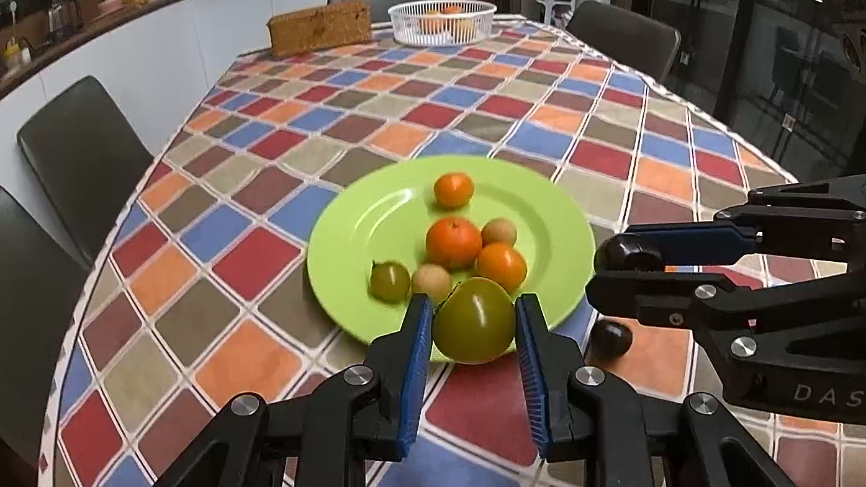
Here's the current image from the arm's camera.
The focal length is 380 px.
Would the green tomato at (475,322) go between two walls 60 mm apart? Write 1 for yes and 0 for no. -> 1
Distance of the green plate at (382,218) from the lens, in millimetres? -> I'd estimate 323 mm.
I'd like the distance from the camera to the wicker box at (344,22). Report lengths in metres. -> Its depth is about 0.803 m.
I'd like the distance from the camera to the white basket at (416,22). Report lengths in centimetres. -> I'd estimate 75.5 cm.
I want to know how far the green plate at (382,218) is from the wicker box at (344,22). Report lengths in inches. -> I'd say 27.5 in.
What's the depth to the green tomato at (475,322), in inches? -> Roughly 4.3 in from the viewpoint.
